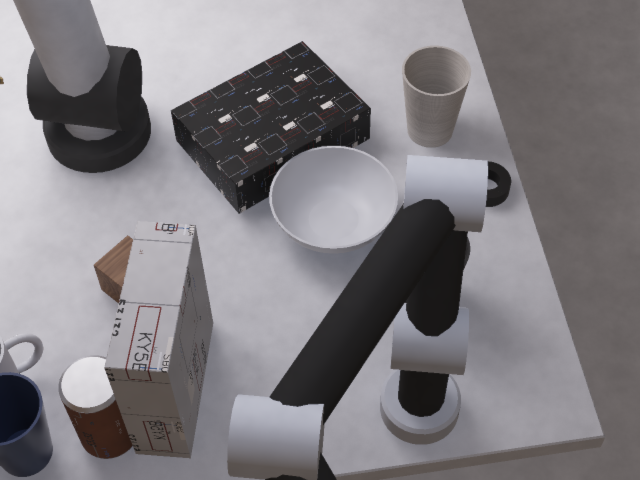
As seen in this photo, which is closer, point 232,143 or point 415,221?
point 415,221

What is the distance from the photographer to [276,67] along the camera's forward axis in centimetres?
144.4

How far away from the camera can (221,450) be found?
1.198 meters

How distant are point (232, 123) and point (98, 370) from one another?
1.339 feet

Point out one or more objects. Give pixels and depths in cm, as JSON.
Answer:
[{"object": "cup", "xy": [17, 420], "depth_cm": 119.6}, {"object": "can", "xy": [93, 408], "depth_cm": 109.6}]

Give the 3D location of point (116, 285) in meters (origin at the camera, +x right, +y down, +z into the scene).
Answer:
(-0.237, 0.053, 1.265)

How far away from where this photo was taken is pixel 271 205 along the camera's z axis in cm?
132.4

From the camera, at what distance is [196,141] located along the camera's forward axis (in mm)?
1378

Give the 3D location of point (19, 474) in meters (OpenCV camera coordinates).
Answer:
(-0.325, 0.254, 1.174)

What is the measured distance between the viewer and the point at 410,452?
1194 mm

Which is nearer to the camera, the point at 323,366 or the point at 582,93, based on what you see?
the point at 323,366

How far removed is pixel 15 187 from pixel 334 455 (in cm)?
55.8

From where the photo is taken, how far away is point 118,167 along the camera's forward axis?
1.423 meters

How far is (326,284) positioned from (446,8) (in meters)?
0.511

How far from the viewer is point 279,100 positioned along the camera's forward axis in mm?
1410

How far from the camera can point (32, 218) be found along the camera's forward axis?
1.384 meters

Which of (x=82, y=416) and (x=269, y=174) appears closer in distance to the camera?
(x=82, y=416)

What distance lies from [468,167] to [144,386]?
0.377 meters
